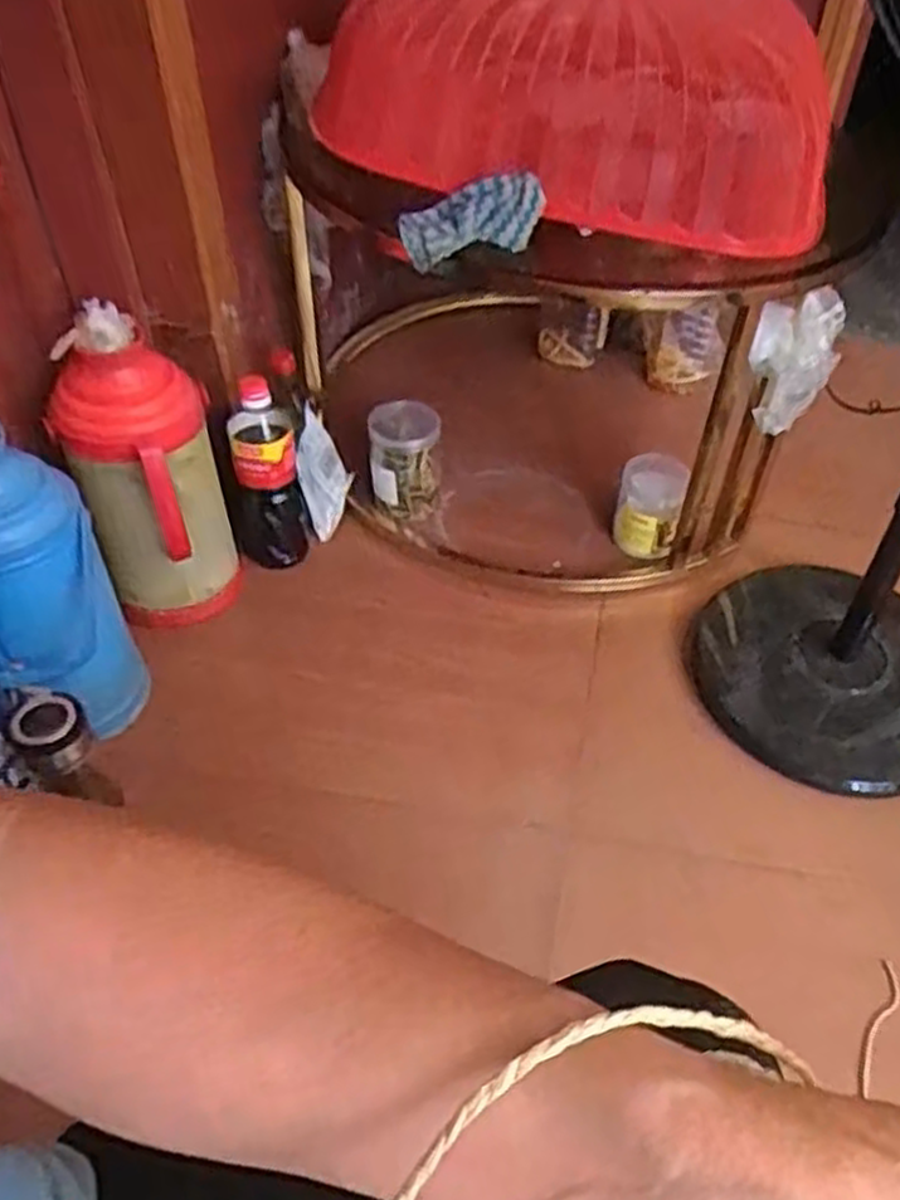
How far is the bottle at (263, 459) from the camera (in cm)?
114.2
